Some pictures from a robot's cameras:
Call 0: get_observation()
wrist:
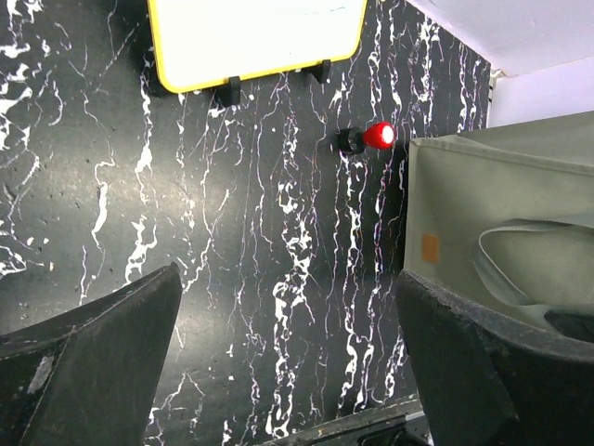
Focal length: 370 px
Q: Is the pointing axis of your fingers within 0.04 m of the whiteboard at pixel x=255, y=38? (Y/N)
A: N
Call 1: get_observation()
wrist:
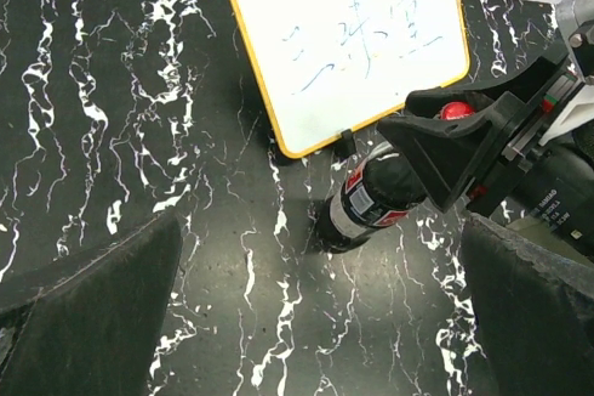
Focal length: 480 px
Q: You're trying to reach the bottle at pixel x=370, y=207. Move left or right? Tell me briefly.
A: Right, I think.
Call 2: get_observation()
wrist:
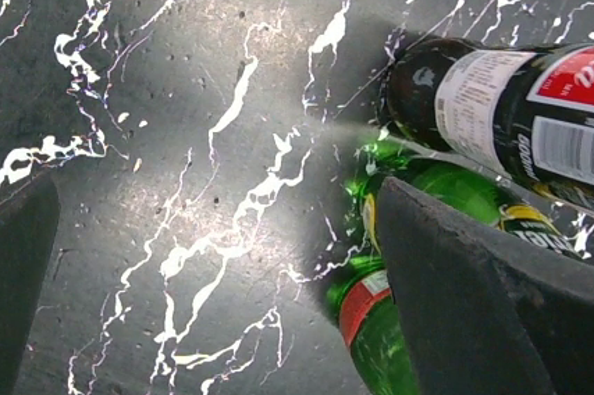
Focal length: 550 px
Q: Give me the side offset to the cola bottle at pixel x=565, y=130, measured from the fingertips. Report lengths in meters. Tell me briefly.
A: 0.116 m to the right, roughly.
